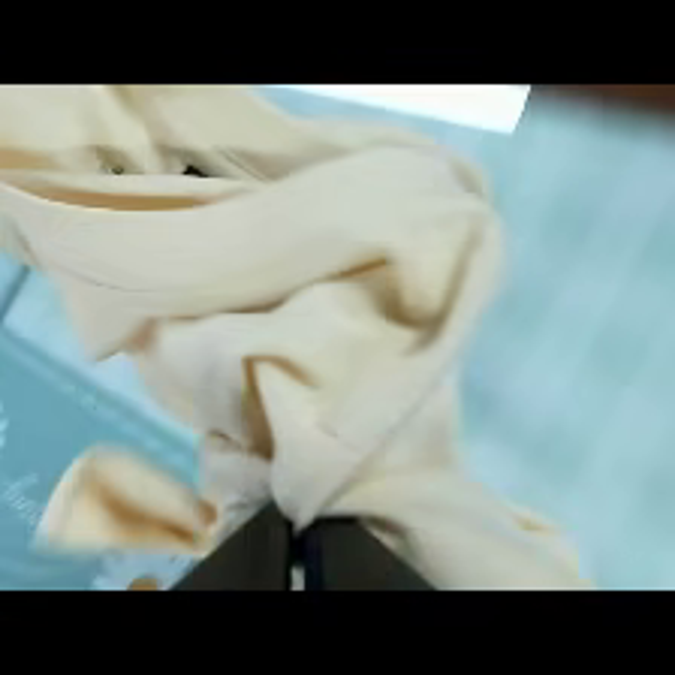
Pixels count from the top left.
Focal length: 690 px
Question: the depth at the spot at (119, 411)?
Answer: 731 mm.

Question: So how far away from us is the spot at (586, 287) in this picture?
Answer: 528 mm.

Question: Checking: how far is the spot at (519, 308) from my camera right now?
Answer: 547 mm.

Question: Camera distance of the spot at (495, 408)?
Answer: 539 mm.

Question: What's the distance from my viewpoint to the spot at (610, 471)?
Answer: 495 mm.

Question: What depth would a depth sensor at the camera report for the spot at (664, 411)?
Answer: 487 mm.

Question: Tell me the distance from the camera to the spot at (625, 363).
Answer: 506 mm.

